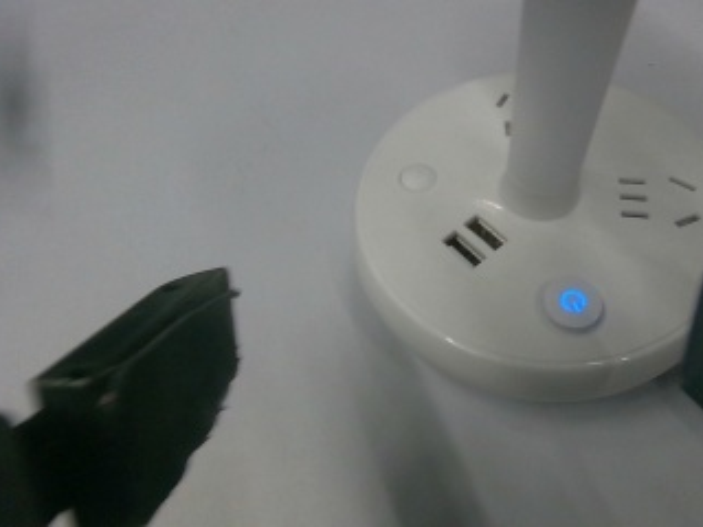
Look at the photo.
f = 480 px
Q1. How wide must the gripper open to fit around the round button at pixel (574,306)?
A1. 1.5 centimetres, roughly.

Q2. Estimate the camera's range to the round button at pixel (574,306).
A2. The depth is 12.5 centimetres.

